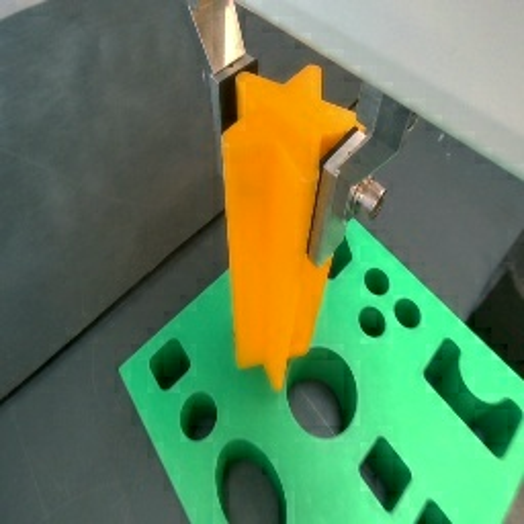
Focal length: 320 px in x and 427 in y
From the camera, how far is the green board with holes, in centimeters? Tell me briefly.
22.2 cm, roughly.
